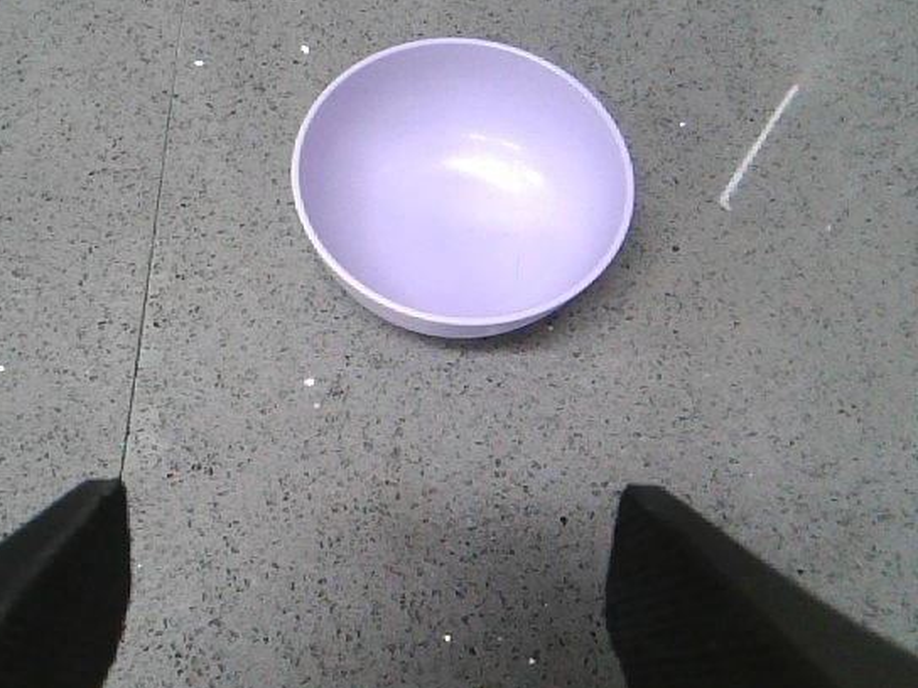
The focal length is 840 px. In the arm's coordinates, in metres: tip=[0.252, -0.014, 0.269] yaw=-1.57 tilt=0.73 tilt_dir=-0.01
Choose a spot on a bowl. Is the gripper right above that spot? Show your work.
Bowl: pixel (463, 176)
Spot straight below the gripper: (358, 609)
Offset right in the picture ~ 0.042 m
Offset up in the picture ~ 0.184 m
Picture right, in the arm's axes = (cos(yaw), sin(yaw)) = (cos(-1.57), sin(-1.57)) = (0.001, -1.000)
Picture up, in the arm's axes = (-sin(yaw), cos(yaw)) = (1.000, 0.001)
Move = offset right * picture right + offset up * picture up = 0.042 * (0.001, -1.000) + 0.184 * (1.000, 0.001) = (0.184, -0.042) m
Goal = tip + move = (0.252, -0.014) + (0.184, -0.042) = (0.436, -0.056) m
Distance to move = sqrt(0.184**2 + (-0.042)**2) = 0.189 m
Lined up (within 0.02 m)? 0.189 >= 0.02, so no
